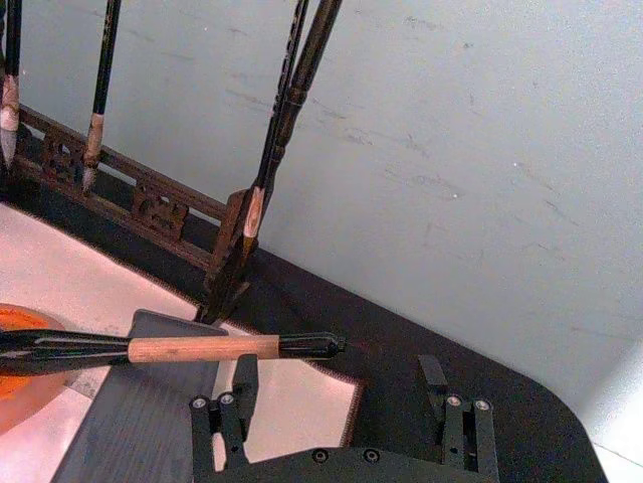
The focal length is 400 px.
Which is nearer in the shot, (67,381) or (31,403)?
(31,403)

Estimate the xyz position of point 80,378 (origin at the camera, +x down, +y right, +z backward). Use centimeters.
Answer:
(9.0, -15.7, -25.8)

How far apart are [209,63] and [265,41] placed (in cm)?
7.1

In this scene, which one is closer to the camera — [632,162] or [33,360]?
[33,360]

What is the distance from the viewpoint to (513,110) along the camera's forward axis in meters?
0.369

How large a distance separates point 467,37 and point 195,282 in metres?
0.339

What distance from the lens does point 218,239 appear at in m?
0.304

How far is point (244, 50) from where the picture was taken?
0.419 meters

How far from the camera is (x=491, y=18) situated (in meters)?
0.349

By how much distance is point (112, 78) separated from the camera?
0.474 metres

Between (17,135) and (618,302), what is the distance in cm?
58.8

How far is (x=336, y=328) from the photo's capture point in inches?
15.68

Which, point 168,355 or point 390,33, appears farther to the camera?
point 390,33

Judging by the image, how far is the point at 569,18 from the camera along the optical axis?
33.4 cm

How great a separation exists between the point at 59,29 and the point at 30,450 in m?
0.470

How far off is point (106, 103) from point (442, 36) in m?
0.398

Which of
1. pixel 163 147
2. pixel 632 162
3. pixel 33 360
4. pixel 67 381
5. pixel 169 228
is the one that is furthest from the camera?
pixel 163 147

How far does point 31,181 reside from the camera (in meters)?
0.408

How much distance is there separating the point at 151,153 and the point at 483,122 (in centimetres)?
38.8

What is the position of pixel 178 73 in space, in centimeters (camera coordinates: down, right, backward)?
(-19.1, -16.1, -44.9)

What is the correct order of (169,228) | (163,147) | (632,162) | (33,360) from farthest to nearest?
(163,147), (632,162), (169,228), (33,360)

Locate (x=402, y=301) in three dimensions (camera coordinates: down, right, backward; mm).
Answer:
(70, 98, -469)

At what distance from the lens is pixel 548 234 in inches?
15.72
